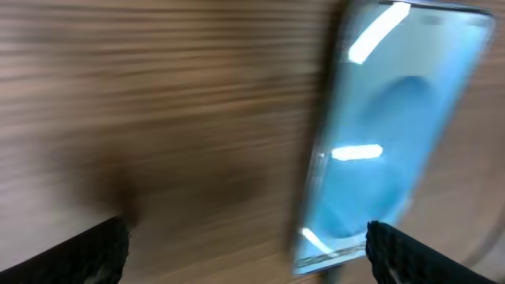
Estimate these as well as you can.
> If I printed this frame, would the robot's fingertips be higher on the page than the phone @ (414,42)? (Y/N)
N.
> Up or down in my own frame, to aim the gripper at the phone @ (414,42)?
It's up.
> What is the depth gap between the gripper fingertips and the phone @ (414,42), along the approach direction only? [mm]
Roughly 37 millimetres ahead of the tips.
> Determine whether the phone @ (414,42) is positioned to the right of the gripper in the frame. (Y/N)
Y
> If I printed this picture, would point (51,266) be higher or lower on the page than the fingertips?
In the picture, point (51,266) appears lower than the fingertips.
